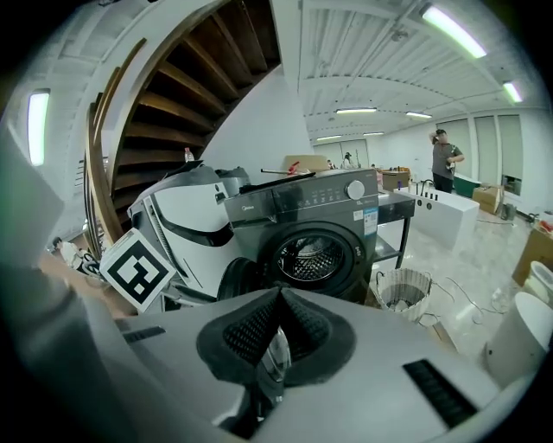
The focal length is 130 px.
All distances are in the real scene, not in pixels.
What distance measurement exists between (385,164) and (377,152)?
0.73 m

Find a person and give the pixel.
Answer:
(445, 160)

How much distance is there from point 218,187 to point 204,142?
1.47m

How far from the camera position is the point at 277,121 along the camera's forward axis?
1.71 meters

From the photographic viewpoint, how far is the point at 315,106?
124.25 inches

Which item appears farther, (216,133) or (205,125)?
(216,133)

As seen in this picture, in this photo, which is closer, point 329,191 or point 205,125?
point 329,191

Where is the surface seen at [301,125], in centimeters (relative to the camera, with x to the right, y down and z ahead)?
(39.9, -160.4, 185.3)

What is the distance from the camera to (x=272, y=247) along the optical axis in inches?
21.40

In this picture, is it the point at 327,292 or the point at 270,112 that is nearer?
the point at 327,292

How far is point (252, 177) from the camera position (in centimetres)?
193.2

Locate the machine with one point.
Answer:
[315,251]

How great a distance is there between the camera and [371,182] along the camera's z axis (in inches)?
16.50

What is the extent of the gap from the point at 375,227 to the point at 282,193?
1.332 feet

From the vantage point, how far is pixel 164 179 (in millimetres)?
641

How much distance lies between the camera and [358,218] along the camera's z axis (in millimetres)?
460

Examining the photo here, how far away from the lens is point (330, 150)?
5.20m

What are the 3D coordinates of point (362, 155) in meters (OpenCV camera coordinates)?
(3.996, -3.133, 5.098)

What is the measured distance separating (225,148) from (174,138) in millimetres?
760
